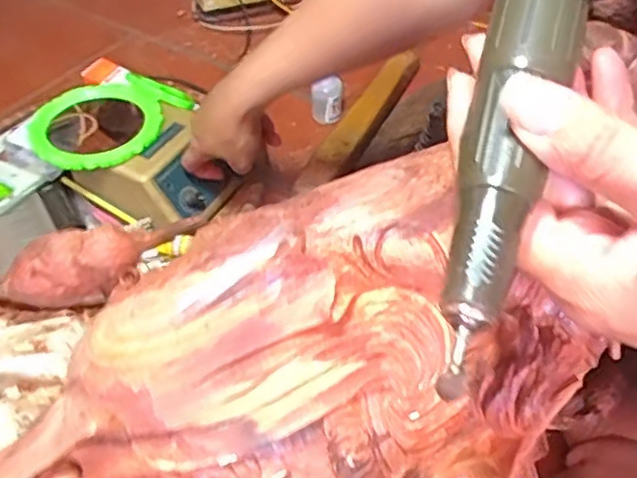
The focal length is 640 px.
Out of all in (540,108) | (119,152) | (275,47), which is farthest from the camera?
(119,152)

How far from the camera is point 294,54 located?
1.448 ft

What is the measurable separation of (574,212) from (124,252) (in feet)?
0.525

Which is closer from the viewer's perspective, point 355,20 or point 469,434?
point 469,434

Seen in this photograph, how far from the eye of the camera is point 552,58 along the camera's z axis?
18.4 centimetres

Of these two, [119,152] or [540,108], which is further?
[119,152]

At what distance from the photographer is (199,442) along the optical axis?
0.214 meters

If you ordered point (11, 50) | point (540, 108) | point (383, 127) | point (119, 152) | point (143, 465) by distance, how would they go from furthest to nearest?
point (11, 50) → point (383, 127) → point (119, 152) → point (143, 465) → point (540, 108)

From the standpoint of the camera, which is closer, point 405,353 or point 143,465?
point 143,465

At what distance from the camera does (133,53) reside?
877 millimetres

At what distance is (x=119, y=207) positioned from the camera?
64.1 cm

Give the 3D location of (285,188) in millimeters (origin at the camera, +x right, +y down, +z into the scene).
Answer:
(-35, -53, 674)

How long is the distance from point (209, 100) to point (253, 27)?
41.8 cm

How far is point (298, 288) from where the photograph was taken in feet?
0.730

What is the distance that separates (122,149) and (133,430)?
1.471ft

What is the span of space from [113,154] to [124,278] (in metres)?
0.398

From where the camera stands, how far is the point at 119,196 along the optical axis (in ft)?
2.078

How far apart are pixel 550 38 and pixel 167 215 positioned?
49.6 cm

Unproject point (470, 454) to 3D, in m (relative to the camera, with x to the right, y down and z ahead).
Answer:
(0.059, 0.084, 0.250)

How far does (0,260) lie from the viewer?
1.949 feet

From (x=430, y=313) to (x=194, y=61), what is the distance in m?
0.720

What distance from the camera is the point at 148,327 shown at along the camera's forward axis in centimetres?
21.4

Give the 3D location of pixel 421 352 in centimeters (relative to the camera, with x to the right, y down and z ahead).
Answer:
(3.9, 4.3, 24.1)
